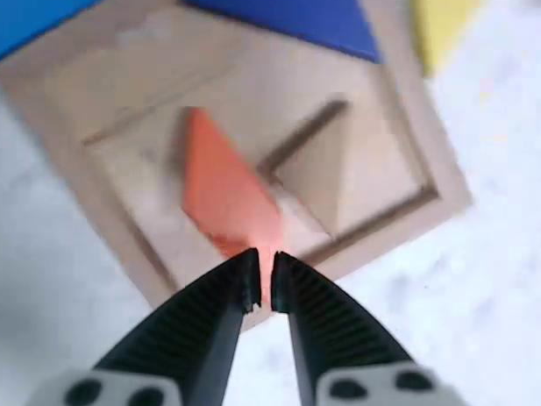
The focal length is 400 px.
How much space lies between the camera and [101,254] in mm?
151

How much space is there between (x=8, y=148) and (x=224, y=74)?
0.079 meters

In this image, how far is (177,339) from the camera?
0.088 m

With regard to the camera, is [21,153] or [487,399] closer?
[21,153]

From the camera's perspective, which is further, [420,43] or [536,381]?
[536,381]

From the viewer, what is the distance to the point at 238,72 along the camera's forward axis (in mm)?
138

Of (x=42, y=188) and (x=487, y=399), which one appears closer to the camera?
(x=42, y=188)

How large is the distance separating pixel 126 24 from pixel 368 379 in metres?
0.126

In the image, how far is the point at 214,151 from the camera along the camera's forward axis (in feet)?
0.463

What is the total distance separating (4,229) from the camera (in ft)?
0.475

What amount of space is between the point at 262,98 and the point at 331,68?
26 millimetres

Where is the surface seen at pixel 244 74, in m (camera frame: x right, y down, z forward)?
(-0.009, -0.045, 0.138)

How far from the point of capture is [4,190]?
141 millimetres

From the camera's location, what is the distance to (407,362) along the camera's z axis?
8.1 centimetres

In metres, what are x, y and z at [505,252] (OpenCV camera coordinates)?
(0.097, 0.021, 0.167)

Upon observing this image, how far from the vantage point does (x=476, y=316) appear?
173mm

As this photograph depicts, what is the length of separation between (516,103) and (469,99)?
0.061 feet
